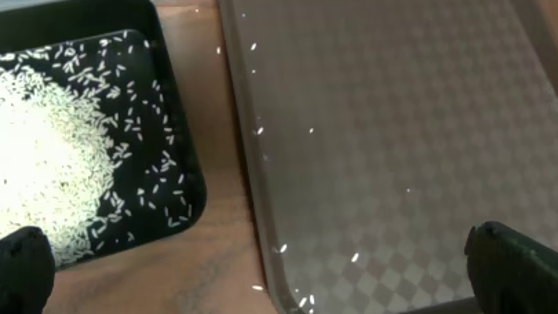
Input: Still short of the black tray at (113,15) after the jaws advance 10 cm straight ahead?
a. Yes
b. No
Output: a
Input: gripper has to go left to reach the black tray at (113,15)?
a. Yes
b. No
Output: a
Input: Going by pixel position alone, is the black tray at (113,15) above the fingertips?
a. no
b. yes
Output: b
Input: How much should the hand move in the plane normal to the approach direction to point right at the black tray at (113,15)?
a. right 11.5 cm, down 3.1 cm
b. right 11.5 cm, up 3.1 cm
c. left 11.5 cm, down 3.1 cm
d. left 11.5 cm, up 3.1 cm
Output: c
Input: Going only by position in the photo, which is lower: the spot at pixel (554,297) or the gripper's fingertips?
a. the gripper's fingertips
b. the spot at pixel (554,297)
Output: b
